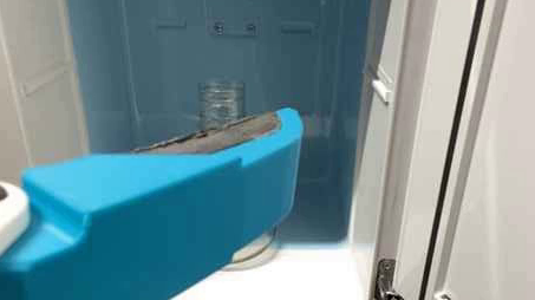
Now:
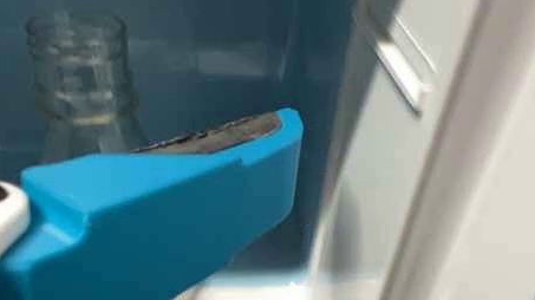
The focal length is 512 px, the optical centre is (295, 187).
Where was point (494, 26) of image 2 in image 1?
[409, 60]
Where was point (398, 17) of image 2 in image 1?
[380, 65]
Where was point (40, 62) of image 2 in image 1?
[204, 101]
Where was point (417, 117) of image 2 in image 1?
[387, 106]
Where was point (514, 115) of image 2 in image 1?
[423, 97]
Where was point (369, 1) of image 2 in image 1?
[369, 62]
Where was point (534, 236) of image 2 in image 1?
[436, 148]
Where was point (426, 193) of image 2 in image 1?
[394, 142]
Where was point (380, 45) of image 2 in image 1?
[374, 81]
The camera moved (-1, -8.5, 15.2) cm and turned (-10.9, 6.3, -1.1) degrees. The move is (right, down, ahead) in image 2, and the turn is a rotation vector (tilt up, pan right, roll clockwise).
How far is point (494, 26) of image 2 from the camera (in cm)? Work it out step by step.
In image 1: (409, 60)
Lens distortion: small
Corrected for the turn = (409, 60) rotated by (10.9, -6.3, 1.1) degrees = (360, -44)
Shift in x = 360 - 494 = -134 px
Pixels from centre = 360 - 295 = 65 px
Depth = (focal length · move right - pixels from centre · move ahead) / shift = (512 · (-1) - 65 · 15.2) / (-134) = (-512 - 988) / (-134) = -1500 / (-134) = 11.2 cm
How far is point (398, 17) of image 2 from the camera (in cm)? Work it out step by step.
In image 1: (380, 65)
Lens distortion: small
Corrected for the turn = (380, 65) rotated by (10.9, -6.3, 1.1) degrees = (330, -41)
Shift in x = 330 - 398 = -68 px
Pixels from centre = 330 - 295 = 35 px
Depth = (focal length · move right - pixels from centre · move ahead) / shift = (512 · (-1) - 35 · 15.2) / (-68) = (-512 - 532) / (-68) = -1044 / (-68) = 15.4 cm
